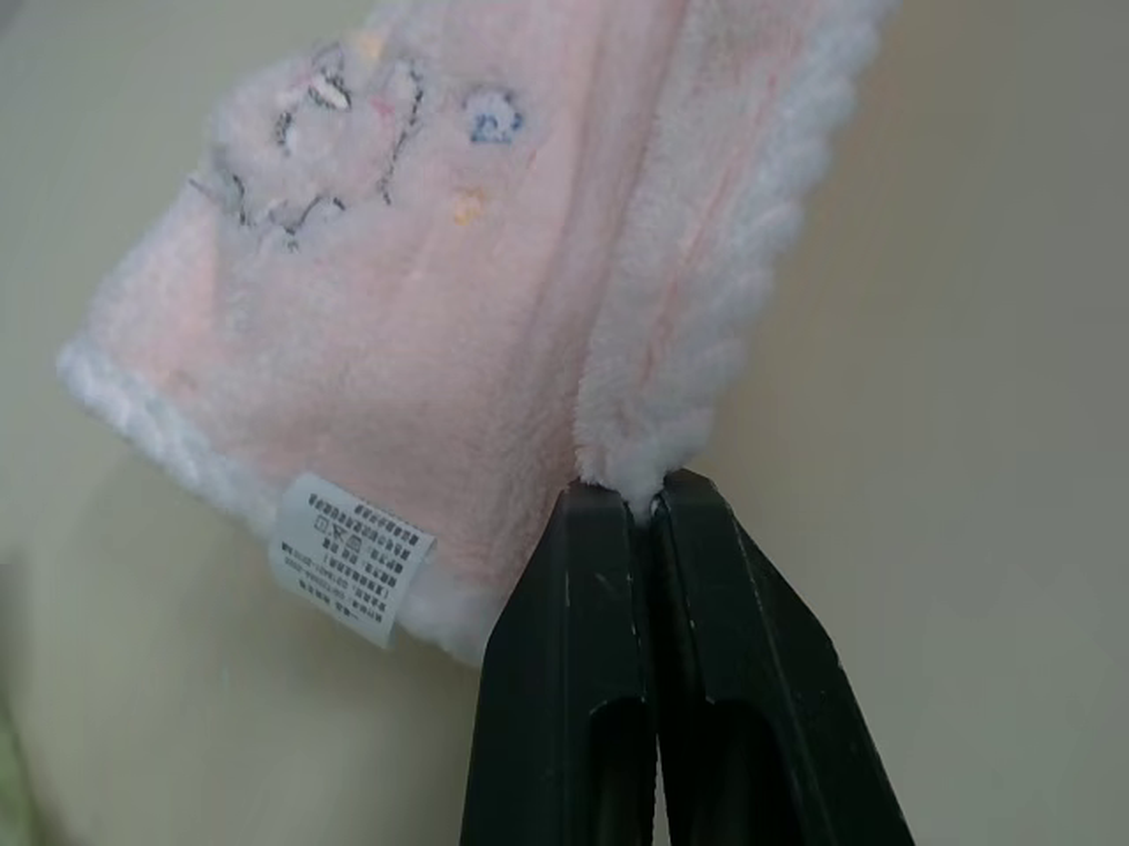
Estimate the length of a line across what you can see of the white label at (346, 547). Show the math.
Actual size ≈ 1.7 cm
Edges: (317, 603), (369, 505)
Size in pixels = √((369 - 317)² + (603 - 505)²) = 111 px
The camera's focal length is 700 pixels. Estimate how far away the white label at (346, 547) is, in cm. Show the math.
Depth = focal length · actual size / size in pixels = 700 · 1.7 / 111 = 10.7 cm
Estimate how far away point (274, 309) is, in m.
0.133
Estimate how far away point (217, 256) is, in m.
0.142
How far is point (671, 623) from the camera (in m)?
0.067
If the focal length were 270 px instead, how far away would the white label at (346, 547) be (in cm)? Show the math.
Depth = focal length · actual size / size in pixels = 270 · 1.7 / 111 = 4.1 cm
